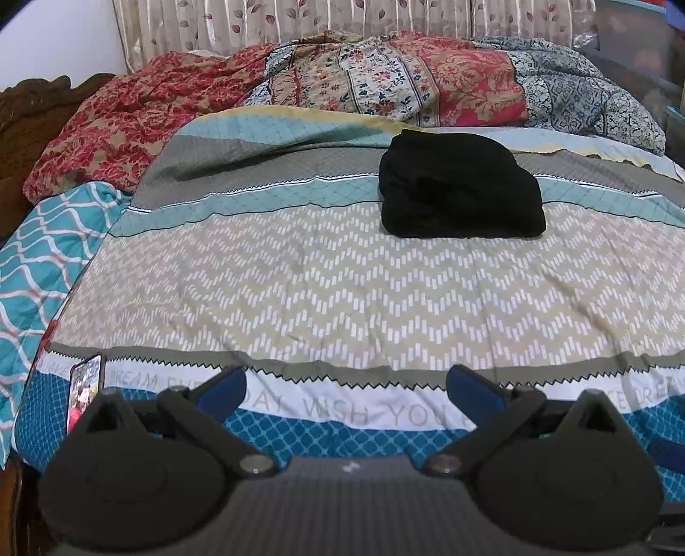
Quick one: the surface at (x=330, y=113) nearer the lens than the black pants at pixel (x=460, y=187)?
No
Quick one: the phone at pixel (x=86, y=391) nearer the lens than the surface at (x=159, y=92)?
Yes
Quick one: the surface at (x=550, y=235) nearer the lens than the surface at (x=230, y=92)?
Yes
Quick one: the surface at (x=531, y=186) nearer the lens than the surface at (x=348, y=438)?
No
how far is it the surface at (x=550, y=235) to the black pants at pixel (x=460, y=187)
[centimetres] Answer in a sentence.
The real-world distance between the surface at (x=550, y=235) and the black pants at pixel (x=460, y=187) is approximately 13.8 centimeters.
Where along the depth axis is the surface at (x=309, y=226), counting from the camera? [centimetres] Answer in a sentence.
The estimated depth of the surface at (x=309, y=226) from the camera is 42.4 centimeters.
